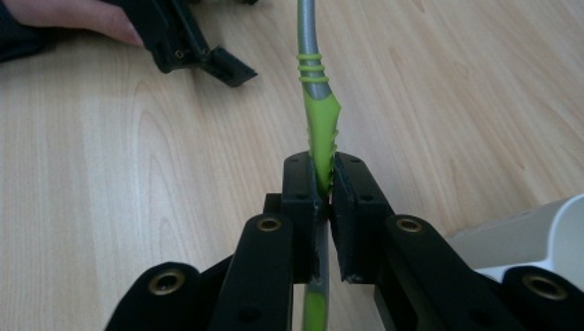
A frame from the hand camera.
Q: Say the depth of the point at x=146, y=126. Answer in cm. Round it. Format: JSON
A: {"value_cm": 23}
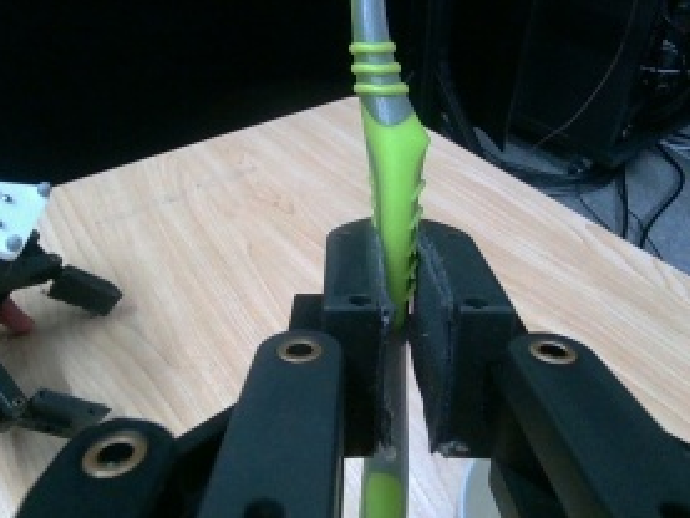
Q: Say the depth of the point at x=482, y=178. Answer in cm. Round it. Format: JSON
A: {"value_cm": 50}
